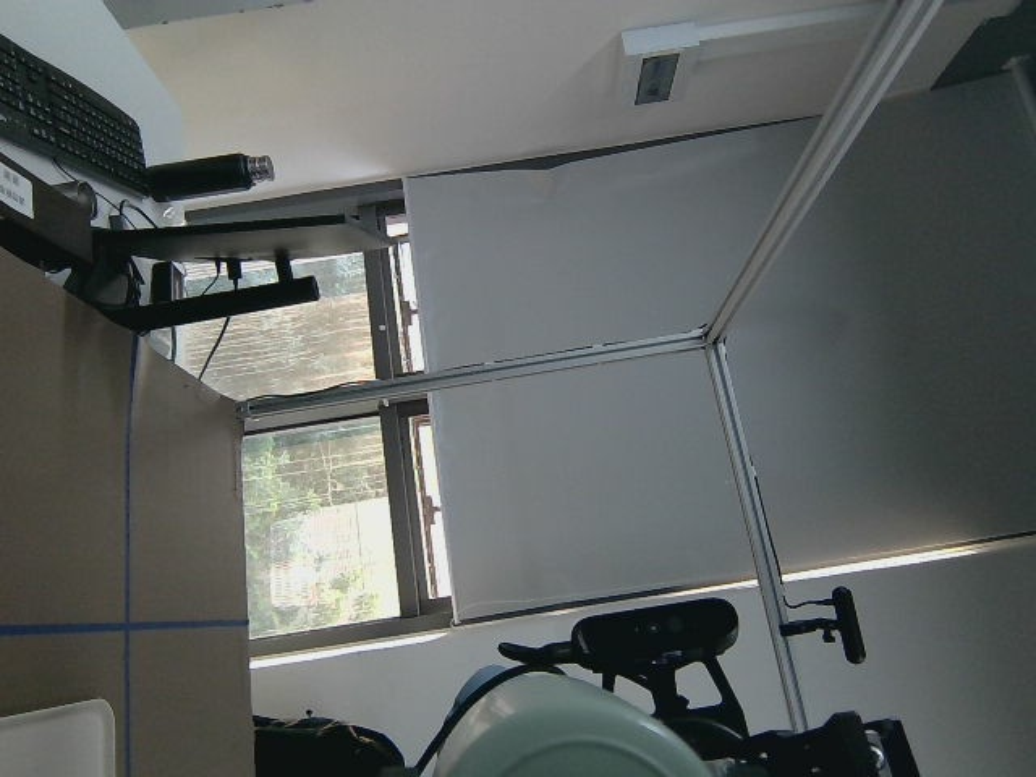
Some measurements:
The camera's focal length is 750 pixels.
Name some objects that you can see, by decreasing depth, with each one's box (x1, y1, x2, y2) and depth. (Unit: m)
1. white roller blind: [406, 121, 813, 369], 2.914 m
2. white roller blind: [432, 351, 753, 620], 2.623 m
3. black bottle: [146, 154, 274, 202], 1.425 m
4. black keyboard: [0, 36, 147, 194], 1.086 m
5. white plastic tray: [0, 699, 115, 777], 0.791 m
6. aluminum frame: [238, 0, 944, 730], 0.697 m

